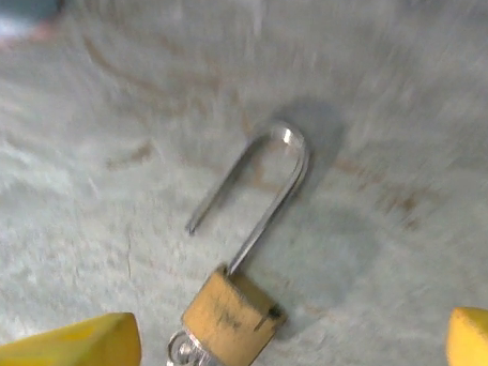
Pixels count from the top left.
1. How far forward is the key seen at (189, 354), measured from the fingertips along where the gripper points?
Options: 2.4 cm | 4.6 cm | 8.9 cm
4.6 cm
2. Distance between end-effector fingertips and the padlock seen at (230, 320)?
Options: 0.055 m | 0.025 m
0.055 m
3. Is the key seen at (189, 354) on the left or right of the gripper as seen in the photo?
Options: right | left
left
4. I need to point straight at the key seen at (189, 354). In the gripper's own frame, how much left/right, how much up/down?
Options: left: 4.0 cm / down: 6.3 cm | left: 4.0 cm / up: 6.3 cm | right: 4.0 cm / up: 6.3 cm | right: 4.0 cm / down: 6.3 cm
left: 4.0 cm / down: 6.3 cm
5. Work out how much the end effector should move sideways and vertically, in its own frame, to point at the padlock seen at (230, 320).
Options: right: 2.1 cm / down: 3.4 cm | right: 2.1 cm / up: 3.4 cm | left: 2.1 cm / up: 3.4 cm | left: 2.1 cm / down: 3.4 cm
left: 2.1 cm / down: 3.4 cm
